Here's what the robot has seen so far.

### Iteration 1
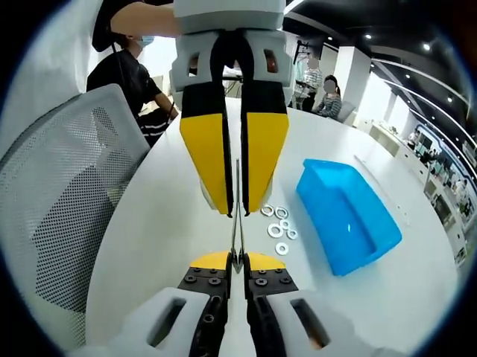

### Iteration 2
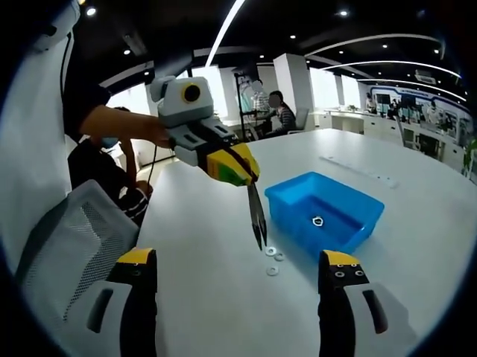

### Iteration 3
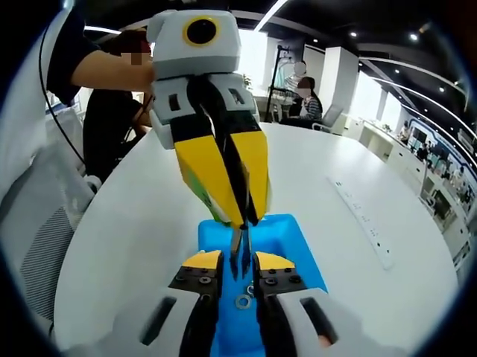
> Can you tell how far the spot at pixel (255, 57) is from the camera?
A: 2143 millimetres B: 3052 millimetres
B
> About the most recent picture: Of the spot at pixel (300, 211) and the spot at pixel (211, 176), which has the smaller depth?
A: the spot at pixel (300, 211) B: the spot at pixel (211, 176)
B
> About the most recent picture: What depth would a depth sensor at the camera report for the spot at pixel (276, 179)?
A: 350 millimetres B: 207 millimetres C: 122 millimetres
A
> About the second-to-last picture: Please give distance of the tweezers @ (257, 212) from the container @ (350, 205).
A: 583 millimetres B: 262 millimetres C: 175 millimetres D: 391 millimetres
C
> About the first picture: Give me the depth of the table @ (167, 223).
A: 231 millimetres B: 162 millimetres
B
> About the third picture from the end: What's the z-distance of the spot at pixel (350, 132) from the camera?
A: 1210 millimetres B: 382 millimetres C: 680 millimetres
C
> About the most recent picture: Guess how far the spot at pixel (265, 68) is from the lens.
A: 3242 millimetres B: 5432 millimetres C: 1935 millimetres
A
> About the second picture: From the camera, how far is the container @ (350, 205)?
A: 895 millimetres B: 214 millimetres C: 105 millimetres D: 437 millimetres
B
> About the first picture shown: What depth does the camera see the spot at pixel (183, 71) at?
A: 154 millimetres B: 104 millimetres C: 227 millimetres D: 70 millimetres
D
